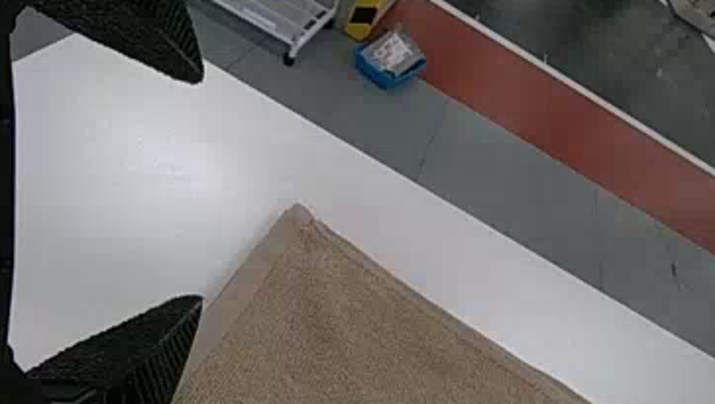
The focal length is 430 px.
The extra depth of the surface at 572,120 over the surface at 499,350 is 2022 mm.
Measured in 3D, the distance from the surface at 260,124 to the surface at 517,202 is 1549 mm.
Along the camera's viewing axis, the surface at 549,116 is 2254 mm out.
